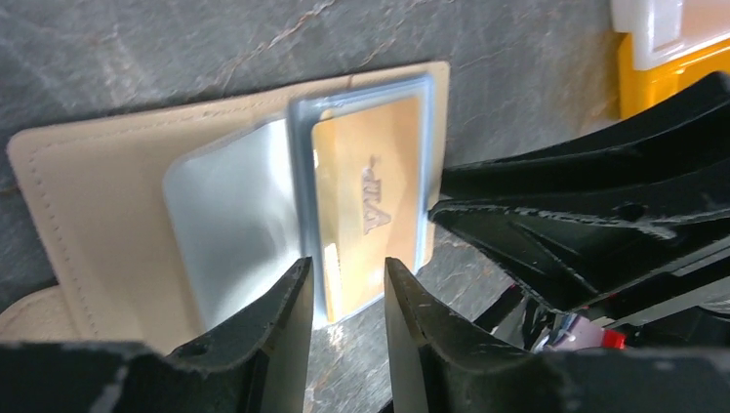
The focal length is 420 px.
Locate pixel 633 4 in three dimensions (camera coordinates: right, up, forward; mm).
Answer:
(173, 130, 277)

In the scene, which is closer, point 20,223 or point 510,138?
point 20,223

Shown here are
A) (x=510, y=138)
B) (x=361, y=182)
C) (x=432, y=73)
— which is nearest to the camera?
(x=361, y=182)

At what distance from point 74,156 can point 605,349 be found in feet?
0.379

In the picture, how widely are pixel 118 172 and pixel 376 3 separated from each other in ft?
0.342

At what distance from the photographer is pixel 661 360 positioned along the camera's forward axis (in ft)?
0.110

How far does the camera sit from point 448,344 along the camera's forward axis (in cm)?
7.7

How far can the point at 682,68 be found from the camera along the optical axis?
310 mm

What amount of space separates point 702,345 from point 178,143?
43.0 centimetres

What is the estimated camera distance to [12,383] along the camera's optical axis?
0.031 meters

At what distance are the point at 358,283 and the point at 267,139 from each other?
0.077 metres

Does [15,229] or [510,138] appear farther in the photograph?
[510,138]

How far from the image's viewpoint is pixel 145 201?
117 millimetres

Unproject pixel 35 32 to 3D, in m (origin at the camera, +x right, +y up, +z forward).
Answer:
(-0.071, 0.038, 0.090)

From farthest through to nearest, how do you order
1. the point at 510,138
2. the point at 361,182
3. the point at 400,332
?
the point at 510,138
the point at 361,182
the point at 400,332

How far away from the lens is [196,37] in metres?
0.114

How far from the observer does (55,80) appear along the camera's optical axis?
9.4 centimetres

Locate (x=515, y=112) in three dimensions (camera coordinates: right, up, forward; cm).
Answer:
(9.0, 5.6, 25.6)

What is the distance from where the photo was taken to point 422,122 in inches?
7.34

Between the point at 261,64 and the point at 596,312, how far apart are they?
0.179m

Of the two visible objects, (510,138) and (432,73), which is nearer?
(432,73)

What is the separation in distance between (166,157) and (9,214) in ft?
0.126

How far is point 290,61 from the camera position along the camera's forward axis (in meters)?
0.136
